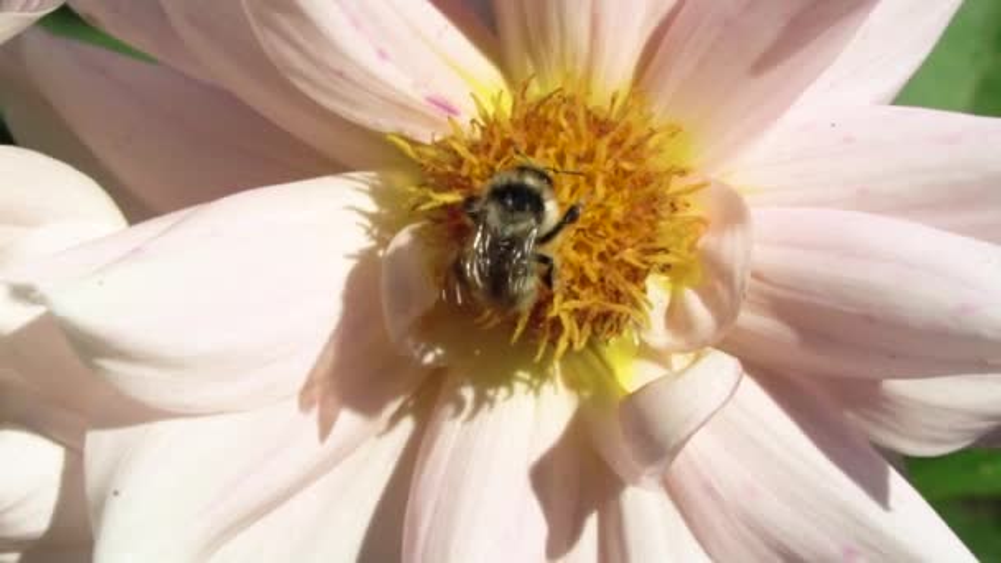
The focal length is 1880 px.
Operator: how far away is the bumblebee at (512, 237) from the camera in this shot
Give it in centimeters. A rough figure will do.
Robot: 18 cm
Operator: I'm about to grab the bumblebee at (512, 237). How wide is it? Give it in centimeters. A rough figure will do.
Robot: 1 cm
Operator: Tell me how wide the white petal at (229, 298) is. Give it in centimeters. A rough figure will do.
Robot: 2 cm
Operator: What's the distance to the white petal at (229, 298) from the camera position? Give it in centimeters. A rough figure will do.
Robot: 18 cm
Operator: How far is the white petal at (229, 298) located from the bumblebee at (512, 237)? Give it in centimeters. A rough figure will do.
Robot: 3 cm
